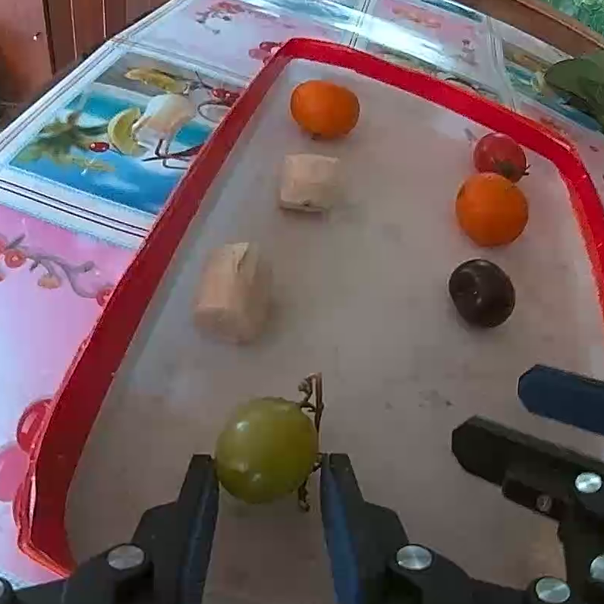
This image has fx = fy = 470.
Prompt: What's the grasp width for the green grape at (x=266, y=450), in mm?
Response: 26

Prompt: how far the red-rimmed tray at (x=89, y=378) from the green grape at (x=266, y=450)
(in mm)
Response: 54

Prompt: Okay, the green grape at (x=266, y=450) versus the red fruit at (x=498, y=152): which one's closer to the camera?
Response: green grape

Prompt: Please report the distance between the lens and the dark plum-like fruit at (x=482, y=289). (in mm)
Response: 164

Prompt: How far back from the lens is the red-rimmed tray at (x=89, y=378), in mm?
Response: 123

